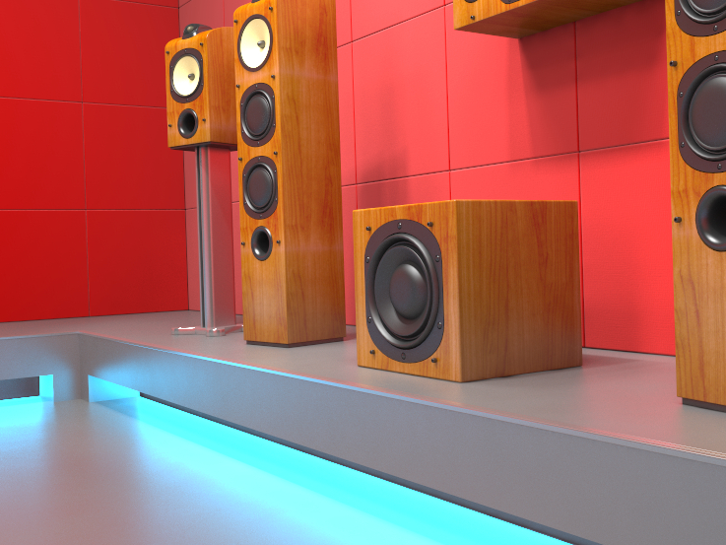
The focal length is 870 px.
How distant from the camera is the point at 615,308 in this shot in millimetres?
2176

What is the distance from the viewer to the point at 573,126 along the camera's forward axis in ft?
7.41

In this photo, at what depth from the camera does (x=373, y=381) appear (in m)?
1.77

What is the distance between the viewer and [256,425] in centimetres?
206

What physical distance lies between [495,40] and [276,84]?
2.07 ft

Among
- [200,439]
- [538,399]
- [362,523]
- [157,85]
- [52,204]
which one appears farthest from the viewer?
[157,85]

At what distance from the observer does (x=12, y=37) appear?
3.82m

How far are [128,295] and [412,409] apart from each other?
2842 millimetres

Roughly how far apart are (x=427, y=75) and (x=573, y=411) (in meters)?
1.57

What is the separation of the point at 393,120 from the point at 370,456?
4.84 feet

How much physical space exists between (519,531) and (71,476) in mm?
1081

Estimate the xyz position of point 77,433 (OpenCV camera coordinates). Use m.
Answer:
(-0.85, 0.48, 2.58)

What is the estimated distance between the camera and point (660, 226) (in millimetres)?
2061

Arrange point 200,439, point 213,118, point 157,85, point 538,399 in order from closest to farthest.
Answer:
point 538,399 → point 200,439 → point 213,118 → point 157,85

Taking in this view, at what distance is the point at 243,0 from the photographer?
371 cm

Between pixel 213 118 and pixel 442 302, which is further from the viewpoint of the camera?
pixel 213 118

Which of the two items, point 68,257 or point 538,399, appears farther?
point 68,257

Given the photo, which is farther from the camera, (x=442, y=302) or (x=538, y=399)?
(x=442, y=302)

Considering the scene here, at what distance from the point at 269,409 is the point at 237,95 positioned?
3.35ft

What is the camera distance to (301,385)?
1879 millimetres

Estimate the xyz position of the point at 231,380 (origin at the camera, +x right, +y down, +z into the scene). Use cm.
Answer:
(-33, 27, 216)

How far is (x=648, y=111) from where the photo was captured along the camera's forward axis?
207 cm

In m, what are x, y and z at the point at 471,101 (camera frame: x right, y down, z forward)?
(0.32, -0.50, 2.57)
